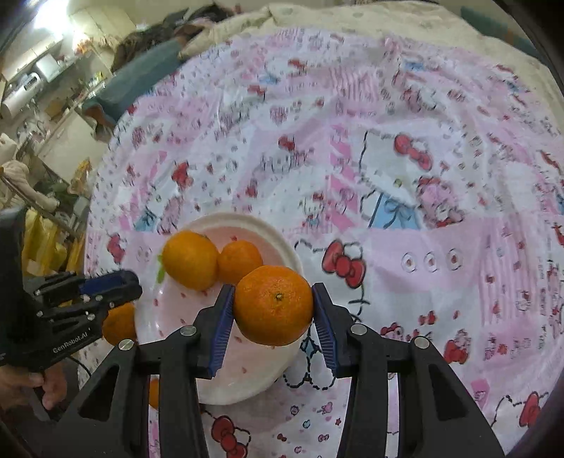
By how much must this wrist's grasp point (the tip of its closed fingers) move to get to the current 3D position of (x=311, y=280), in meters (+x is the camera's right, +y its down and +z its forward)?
(0.032, 0.004, 0.057)

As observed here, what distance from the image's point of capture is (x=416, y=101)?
20.7 cm

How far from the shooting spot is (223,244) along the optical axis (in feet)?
0.772

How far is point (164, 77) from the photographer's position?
461mm

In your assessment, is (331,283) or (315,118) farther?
(315,118)

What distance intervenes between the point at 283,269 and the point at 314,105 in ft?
0.891

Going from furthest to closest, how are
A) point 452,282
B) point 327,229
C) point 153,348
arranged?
point 327,229
point 452,282
point 153,348

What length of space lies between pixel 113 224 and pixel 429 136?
47.5cm

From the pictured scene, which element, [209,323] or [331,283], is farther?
[331,283]

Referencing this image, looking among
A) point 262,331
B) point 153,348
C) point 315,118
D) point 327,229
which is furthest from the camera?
point 315,118

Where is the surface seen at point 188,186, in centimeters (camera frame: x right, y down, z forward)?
(-12.0, -6.7, 28.7)

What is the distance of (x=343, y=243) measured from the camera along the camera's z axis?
18.8 centimetres

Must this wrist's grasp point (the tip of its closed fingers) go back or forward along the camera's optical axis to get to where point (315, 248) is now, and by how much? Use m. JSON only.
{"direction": "forward", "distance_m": 0.070}

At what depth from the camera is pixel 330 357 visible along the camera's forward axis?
2.83 inches

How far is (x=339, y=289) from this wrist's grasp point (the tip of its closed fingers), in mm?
69

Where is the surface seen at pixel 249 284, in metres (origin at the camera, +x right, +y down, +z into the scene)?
(-0.012, 0.025, 0.106)

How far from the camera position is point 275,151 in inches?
10.30

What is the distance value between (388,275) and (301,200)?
116 millimetres

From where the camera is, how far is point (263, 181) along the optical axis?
0.830 ft

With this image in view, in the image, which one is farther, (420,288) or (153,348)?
(420,288)

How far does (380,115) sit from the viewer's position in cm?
23.7

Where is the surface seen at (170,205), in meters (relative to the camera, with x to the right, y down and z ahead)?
(-0.147, -0.042, 0.286)

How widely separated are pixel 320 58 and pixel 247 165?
1.108 feet

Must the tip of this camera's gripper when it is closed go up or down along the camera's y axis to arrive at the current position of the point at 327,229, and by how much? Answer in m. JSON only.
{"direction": "up", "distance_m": 0.041}

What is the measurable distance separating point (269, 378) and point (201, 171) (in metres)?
0.266

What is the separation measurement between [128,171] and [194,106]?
0.189m

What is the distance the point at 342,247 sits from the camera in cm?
18.7
